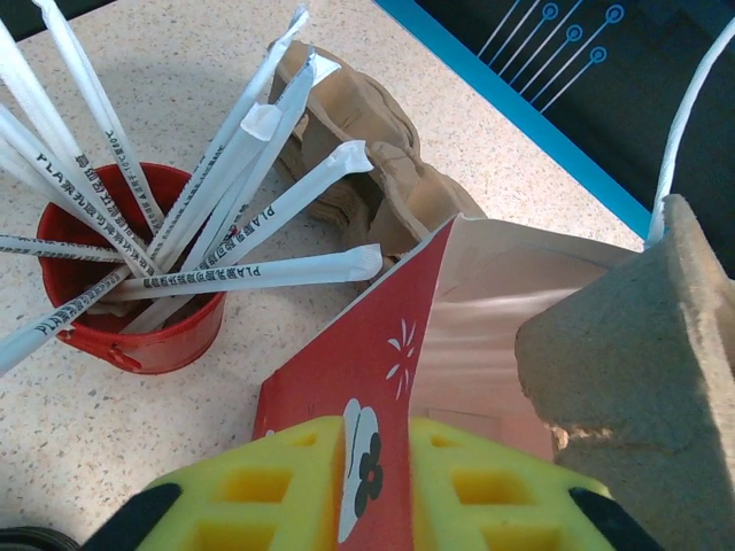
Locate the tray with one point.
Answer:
(643, 380)

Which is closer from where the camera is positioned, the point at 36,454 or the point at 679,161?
the point at 36,454

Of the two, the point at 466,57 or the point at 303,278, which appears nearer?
the point at 303,278

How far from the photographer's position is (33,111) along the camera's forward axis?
0.635 feet

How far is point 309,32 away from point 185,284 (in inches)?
14.31

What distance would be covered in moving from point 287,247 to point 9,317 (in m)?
0.196

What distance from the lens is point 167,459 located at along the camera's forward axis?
292 mm

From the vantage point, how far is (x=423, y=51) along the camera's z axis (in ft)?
1.763

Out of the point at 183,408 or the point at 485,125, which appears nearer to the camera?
the point at 183,408

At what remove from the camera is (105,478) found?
277mm

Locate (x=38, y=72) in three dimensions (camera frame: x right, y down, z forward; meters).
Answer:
(-0.267, -0.164, 0.359)

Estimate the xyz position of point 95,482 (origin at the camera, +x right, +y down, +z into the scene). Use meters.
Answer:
(-0.168, 0.129, 0.274)

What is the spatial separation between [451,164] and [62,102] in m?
0.361

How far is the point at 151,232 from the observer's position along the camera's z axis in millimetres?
272

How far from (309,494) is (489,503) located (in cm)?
3.0

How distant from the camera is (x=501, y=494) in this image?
0.070 meters

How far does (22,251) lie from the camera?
0.616ft

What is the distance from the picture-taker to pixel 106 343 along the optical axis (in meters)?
0.212
